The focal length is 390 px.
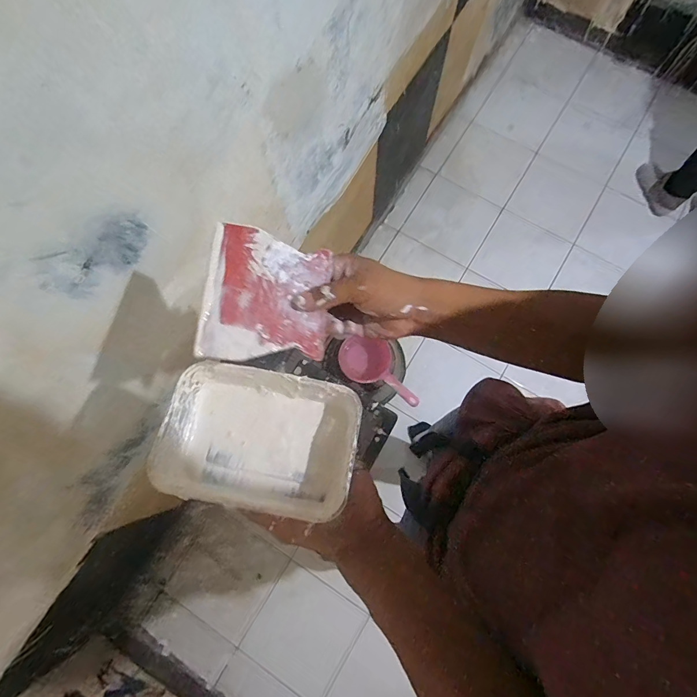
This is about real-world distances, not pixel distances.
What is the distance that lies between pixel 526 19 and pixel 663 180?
83.9 centimetres

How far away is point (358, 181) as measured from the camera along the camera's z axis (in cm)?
113.0

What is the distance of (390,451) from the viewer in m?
1.320

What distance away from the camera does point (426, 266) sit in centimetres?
138.8

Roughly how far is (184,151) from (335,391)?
36.6cm

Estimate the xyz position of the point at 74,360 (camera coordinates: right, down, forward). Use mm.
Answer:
(-363, 16, 510)

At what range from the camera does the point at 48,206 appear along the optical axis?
371 millimetres

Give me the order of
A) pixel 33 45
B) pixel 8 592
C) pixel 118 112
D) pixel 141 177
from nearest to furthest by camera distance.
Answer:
pixel 33 45
pixel 118 112
pixel 141 177
pixel 8 592

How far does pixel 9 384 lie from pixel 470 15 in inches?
62.00

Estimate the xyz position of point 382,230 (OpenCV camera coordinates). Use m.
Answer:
(0.129, -0.449, 1.471)

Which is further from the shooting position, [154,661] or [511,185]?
[511,185]

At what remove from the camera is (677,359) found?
33.1cm

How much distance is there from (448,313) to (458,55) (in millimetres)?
1407

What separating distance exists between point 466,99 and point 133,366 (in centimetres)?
152.8

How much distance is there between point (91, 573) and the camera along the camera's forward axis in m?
1.131

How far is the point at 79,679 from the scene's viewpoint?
3.162ft

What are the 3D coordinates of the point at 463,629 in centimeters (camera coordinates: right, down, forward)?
(9.3, 22.6, 31.1)

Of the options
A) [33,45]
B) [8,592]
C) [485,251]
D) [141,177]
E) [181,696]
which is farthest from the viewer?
[485,251]

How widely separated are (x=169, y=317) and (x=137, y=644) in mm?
1089

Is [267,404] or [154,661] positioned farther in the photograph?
[154,661]

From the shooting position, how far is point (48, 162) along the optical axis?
35.0 centimetres

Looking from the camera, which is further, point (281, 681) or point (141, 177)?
point (281, 681)

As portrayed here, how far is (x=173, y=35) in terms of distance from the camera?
0.388 meters
